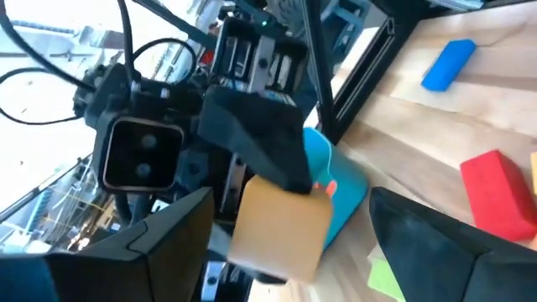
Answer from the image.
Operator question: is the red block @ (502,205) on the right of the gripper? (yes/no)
Yes.

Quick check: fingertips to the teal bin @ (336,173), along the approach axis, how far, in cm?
The approach-axis offset between the TCP and the teal bin @ (336,173) is 20.0 cm.

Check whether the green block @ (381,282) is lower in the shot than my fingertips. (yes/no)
Yes.

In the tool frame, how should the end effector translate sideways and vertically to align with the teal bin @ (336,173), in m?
Aligning the claw with the teal bin @ (336,173) in the gripper's frame takes 0.068 m right and 0.077 m down.

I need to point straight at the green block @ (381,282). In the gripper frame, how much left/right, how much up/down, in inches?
To line the gripper up with the green block @ (381,282) in its own frame, it should move 3.8 in right and 5.9 in down.

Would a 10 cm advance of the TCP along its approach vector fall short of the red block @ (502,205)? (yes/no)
No.

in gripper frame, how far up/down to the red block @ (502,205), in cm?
The up/down offset of the red block @ (502,205) from the tool axis, in the tool frame, is 4.3 cm down.

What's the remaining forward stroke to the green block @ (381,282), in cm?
Projected onto the approach axis, the distance from the fingertips to the green block @ (381,282) comes to 10.7 cm.

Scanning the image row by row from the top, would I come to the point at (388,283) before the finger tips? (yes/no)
No.

